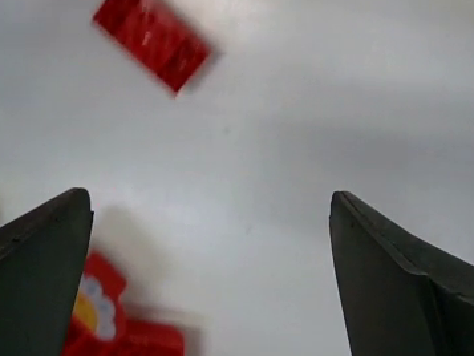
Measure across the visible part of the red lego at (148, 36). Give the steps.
Real size ~ 3.2 cm
Opposite edges: (132, 55), (171, 12)
Size in the image = sqrt((171 - 132)**2 + (55 - 12)**2) = 58 px
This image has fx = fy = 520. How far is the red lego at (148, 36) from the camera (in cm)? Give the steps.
Distance from the camera = focal length * real size / size in the image = 520 * 3.2 / 58 = 28.7 cm
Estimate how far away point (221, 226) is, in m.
0.32
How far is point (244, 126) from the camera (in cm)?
29.9
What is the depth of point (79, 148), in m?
0.32
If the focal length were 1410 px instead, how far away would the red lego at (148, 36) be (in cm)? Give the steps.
Distance from the camera = focal length * real size / size in the image = 1410 * 3.2 / 58 = 77.8 cm
